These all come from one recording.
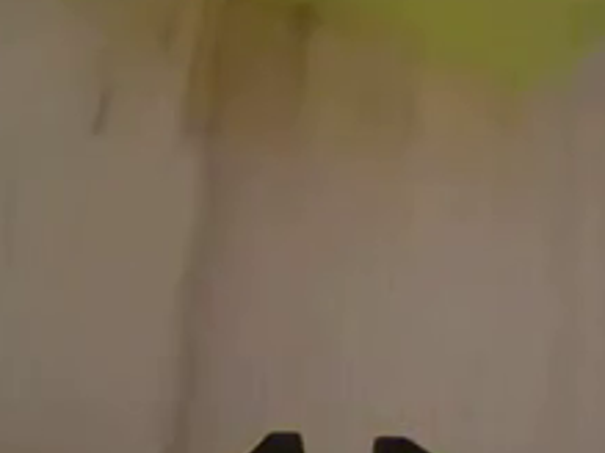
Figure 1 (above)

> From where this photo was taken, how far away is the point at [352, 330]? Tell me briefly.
Maybe 6.8 inches.
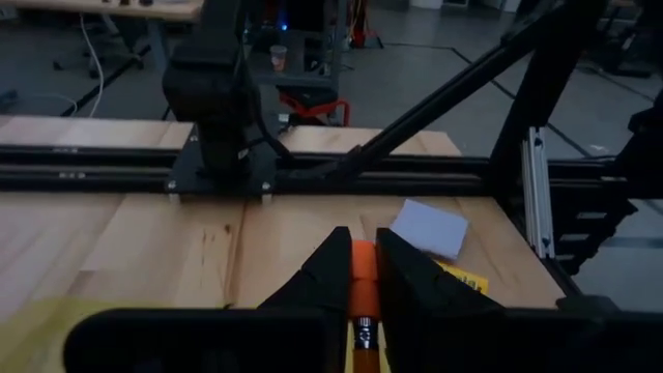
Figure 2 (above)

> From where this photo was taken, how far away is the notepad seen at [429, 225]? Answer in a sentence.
Its depth is about 15.1 inches.
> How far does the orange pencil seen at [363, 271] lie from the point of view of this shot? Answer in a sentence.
Its depth is about 3.8 inches.
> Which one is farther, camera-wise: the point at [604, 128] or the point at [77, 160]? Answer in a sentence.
That would be the point at [604, 128].
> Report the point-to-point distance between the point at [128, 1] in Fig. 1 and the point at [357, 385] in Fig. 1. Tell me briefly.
Estimated: 3.7 inches.
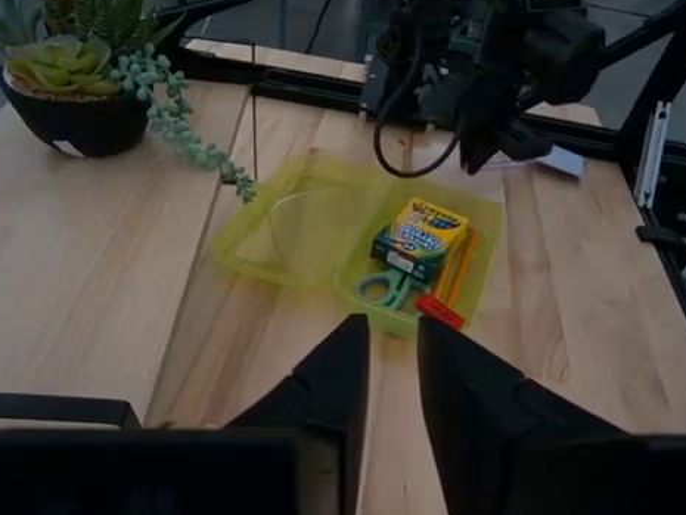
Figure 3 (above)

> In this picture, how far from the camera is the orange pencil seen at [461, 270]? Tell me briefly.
About 20.8 inches.
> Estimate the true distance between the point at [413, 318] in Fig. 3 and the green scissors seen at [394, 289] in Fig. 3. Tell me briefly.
Roughly 1.7 inches in a straight line.
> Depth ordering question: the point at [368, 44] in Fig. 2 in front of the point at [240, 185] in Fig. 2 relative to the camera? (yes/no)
No.
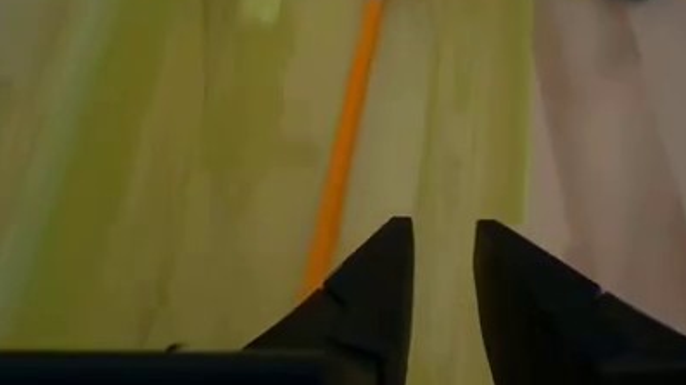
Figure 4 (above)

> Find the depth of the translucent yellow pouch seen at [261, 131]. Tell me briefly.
8.2 inches or so.
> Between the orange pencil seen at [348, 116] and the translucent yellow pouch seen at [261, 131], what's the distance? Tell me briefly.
Close to 1.3 inches.
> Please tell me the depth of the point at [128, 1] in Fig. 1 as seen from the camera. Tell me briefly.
Depth: 7.6 inches.
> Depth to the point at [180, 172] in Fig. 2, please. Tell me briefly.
About 15.9 inches from the camera.
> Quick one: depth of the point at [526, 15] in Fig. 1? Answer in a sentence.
It's roughly 7.9 inches from the lens.
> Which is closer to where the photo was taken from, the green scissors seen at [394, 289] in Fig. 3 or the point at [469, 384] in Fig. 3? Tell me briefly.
Looks like the point at [469, 384] in Fig. 3.
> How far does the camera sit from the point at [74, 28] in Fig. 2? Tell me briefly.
154.1 inches or so.
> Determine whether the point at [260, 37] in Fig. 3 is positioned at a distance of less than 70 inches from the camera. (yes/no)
No.
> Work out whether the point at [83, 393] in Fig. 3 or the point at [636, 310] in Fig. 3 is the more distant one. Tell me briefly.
The point at [636, 310] in Fig. 3, by depth.
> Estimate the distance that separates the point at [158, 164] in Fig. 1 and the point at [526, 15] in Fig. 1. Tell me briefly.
Best guess: 3.4 inches.
